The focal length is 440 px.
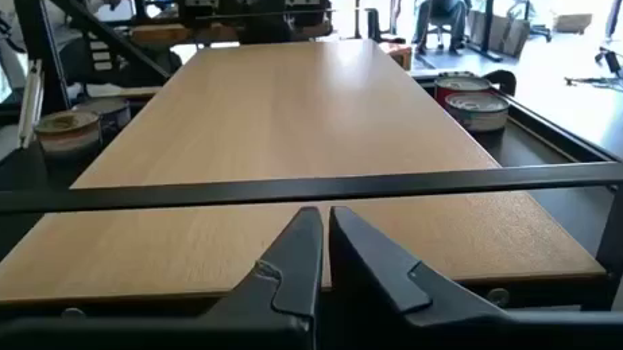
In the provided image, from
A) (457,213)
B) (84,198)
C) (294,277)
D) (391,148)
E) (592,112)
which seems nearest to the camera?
(294,277)

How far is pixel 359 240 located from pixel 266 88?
27.4cm

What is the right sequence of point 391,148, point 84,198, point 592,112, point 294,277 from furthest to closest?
point 592,112, point 391,148, point 84,198, point 294,277

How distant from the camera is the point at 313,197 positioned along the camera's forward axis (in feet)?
0.427

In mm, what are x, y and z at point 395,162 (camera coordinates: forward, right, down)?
(213, 40, -6)

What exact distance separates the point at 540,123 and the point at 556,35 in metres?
3.831

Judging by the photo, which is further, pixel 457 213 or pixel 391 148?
pixel 391 148

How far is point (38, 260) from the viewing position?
5.63 inches

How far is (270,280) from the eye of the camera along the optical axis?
0.068 metres

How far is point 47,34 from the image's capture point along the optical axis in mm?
641

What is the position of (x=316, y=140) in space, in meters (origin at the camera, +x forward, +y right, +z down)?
(0.247, 0.002, -0.020)

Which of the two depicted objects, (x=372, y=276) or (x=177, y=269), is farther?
(x=177, y=269)

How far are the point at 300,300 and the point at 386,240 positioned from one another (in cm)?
2.7

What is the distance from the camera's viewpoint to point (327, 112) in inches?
11.26

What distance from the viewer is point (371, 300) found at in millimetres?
71

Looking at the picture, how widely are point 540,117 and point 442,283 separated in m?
0.642

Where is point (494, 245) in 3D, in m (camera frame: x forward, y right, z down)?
(0.154, 0.063, 0.024)

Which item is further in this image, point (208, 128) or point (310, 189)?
point (208, 128)

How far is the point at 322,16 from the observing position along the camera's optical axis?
54.9 cm

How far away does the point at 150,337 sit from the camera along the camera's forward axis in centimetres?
3.4

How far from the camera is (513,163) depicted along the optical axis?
20.90 inches
